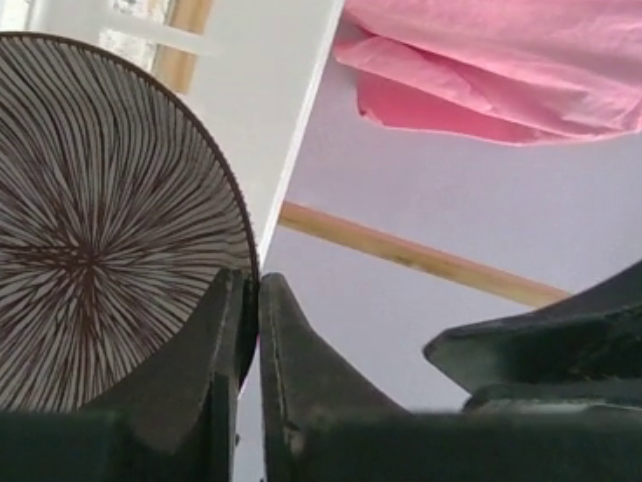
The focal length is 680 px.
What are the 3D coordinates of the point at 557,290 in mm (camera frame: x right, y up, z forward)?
(253, -52, 756)

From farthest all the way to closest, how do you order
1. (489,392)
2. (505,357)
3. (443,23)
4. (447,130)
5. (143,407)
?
(447,130) → (443,23) → (505,357) → (489,392) → (143,407)

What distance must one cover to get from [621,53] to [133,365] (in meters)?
0.601

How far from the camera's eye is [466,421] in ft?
0.115

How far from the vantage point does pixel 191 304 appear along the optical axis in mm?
153

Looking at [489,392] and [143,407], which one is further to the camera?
[489,392]

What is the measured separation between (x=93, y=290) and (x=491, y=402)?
0.127 metres

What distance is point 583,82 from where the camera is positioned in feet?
2.188

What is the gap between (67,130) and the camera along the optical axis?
0.148 meters

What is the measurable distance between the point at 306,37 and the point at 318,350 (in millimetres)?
153

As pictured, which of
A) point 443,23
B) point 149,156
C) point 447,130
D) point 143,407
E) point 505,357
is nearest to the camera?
point 143,407

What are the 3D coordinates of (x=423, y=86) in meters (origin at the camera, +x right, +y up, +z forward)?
(0.110, 0.168, 0.739)

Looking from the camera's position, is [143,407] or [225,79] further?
[225,79]

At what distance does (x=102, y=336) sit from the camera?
0.518 ft

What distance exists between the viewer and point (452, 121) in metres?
0.761

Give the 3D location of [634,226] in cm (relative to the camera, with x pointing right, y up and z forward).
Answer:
(35.2, 1.8, 79.4)

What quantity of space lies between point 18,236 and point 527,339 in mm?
178

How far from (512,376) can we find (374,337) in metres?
0.593

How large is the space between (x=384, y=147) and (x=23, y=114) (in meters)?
0.677

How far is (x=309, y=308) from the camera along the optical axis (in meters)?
0.850

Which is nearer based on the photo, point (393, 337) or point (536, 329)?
point (536, 329)

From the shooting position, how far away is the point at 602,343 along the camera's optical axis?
0.267m

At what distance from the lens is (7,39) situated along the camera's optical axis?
0.460 ft
